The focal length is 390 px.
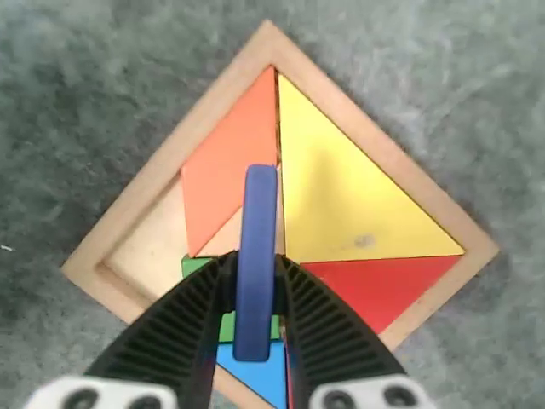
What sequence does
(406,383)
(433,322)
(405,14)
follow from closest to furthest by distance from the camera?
(406,383), (405,14), (433,322)

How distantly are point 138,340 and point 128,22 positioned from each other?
10.9 centimetres

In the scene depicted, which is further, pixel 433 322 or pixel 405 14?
pixel 433 322

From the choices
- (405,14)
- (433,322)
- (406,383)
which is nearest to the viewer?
(406,383)

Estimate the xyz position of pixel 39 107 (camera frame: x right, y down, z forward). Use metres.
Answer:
(-0.085, -0.034, 0.145)

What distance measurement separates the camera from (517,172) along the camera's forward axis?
0.150m

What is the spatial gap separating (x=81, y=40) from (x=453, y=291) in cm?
16.8

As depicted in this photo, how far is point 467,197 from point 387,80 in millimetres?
56

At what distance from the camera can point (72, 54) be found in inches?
5.55

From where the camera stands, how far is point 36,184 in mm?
152

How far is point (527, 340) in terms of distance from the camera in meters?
0.166

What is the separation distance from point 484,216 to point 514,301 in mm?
41

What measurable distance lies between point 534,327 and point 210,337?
146mm

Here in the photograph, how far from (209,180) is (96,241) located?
0.164 ft

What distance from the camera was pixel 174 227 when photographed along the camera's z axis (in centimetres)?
15.3

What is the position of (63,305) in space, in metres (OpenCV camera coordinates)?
(-0.086, 0.045, 0.164)

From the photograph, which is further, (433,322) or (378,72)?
(433,322)

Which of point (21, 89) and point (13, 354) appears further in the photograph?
point (13, 354)

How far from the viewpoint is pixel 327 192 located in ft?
0.467

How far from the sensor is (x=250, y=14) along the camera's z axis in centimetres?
13.7

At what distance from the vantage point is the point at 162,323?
0.092 meters

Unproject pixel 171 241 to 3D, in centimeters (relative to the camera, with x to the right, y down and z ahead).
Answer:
(-3.9, 1.7, 15.5)

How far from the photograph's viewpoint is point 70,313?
0.541 ft
